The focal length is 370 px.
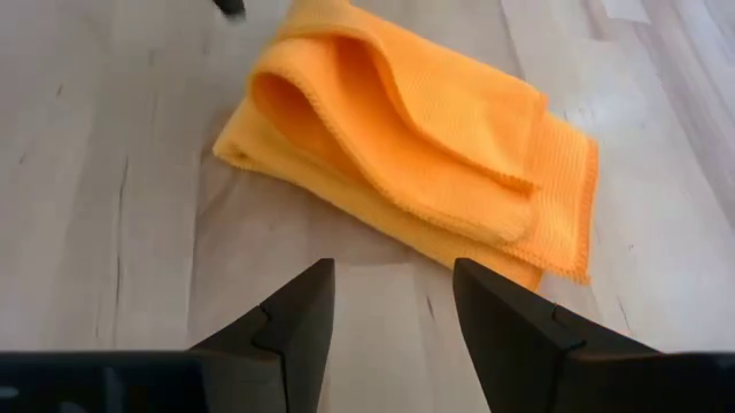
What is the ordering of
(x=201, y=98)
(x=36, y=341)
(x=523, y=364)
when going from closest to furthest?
1. (x=523, y=364)
2. (x=36, y=341)
3. (x=201, y=98)

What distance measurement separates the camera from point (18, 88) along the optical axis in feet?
0.524

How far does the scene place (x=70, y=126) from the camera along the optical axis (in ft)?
0.519

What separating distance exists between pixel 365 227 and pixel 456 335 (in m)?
0.061

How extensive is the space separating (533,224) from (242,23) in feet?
0.585

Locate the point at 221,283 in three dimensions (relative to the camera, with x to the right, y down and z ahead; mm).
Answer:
(-57, 30, 147)

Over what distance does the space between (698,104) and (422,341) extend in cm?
26.7

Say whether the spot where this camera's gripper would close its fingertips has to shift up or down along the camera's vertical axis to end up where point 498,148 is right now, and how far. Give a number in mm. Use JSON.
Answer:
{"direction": "up", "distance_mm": 46}

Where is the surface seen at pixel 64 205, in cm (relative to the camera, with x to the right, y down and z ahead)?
(-11.8, -0.1, 14.6)

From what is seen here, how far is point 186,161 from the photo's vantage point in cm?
16.4

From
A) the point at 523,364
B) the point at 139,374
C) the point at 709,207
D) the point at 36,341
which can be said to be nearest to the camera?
the point at 139,374

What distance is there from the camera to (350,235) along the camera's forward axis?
16.6 centimetres

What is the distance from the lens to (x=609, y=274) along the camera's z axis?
188mm

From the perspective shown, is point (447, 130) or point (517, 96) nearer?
point (447, 130)

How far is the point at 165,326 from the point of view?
0.137m

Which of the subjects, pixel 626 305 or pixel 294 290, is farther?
pixel 626 305

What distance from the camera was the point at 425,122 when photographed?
15.8cm

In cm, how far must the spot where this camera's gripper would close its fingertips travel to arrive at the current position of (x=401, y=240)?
5.4

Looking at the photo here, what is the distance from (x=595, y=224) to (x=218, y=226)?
18.9 cm

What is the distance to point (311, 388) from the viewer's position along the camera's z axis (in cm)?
7.8

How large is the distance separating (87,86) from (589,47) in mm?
301

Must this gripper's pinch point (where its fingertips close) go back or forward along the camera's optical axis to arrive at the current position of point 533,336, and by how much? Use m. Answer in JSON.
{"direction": "back", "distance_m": 0.042}

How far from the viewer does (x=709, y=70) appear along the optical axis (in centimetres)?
27.9

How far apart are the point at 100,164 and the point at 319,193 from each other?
0.302ft

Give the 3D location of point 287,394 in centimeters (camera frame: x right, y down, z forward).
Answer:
(-1.3, 3.0, 6.1)

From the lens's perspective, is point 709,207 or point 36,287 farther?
point 709,207

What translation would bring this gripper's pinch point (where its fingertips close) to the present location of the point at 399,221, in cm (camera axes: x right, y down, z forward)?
(0.3, -1.3, 4.9)
